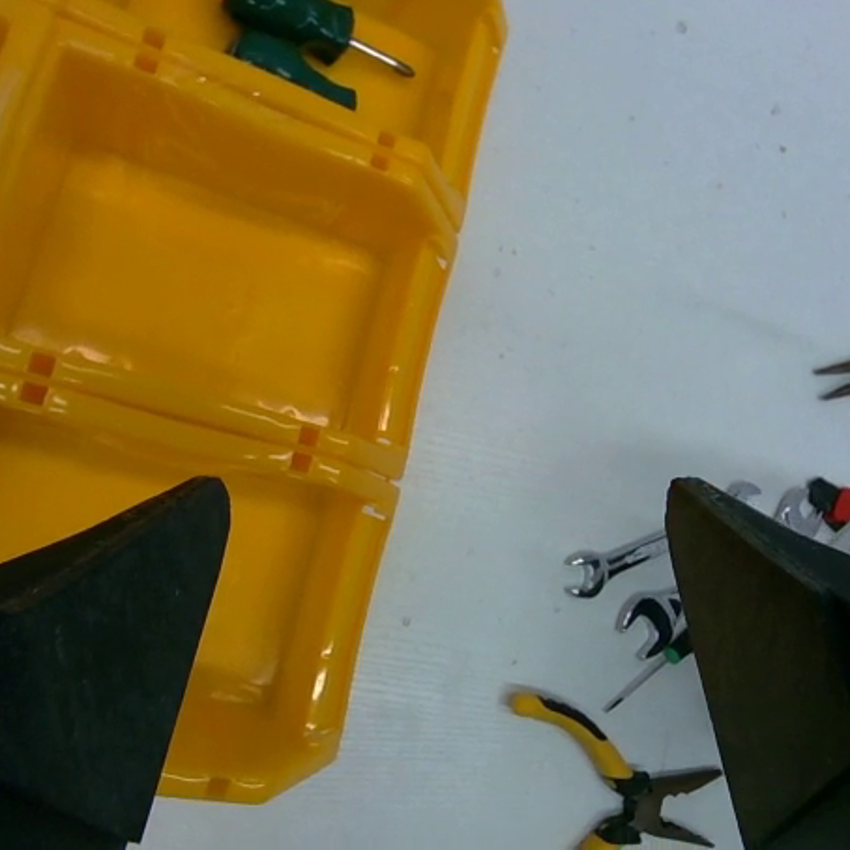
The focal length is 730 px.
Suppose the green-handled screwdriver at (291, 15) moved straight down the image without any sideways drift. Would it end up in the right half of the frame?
no
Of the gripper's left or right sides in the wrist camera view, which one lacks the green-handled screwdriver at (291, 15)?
right
